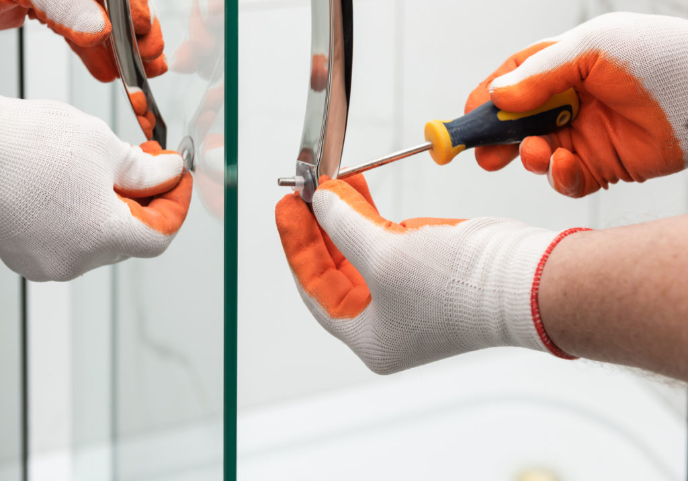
Let's figure out how wide the metal screwdriver shaft is.
5 mm.
What does the white work glove seen at <413, 279> measure across?
(a) 93 mm (b) 140 mm
(a) 93 mm
Across, is the screwdriver seen at <484, 132> bigger than 40 mm?
(a) No (b) Yes
(a) No
the depth at the metal screwdriver shaft?
(a) 269 mm (b) 978 mm (c) 636 mm (d) 413 mm
(c) 636 mm
